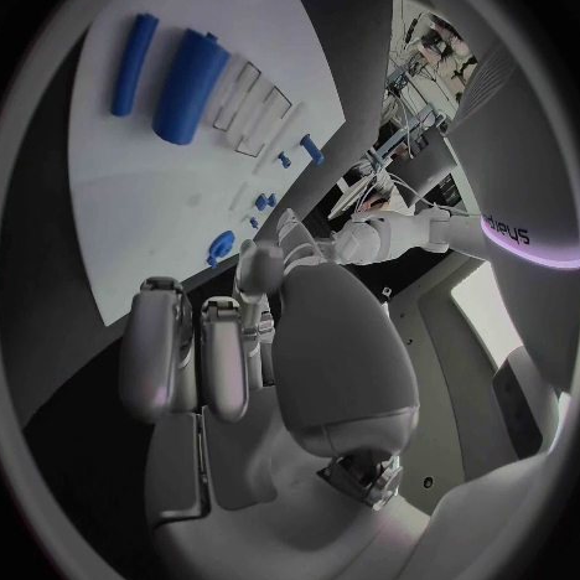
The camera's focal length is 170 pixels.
Prompt: How far back from the lens is the spot at (431, 296), in centimeters? Number only.
Response: 196.8

Prompt: Is it the case that the spot at (205, 185) is closer to the camera than the spot at (159, 265)? Yes or no?
Response: Yes.

Prompt: What's the range from the camera to the spot at (383, 270), in centimeters? Number only.
Response: 266.7

Prompt: Is the spot at (270, 164) or is the spot at (219, 166) the farther one from the camera?
Response: spot at (270, 164)

Prompt: What's the distance between the spot at (205, 185) and the spot at (429, 289), in centimeters? Number only.
Response: 298.2

Prompt: How far are the spot at (431, 296) and the spot at (159, 265) from each other, in centimeters? Number only.
Response: 291.5

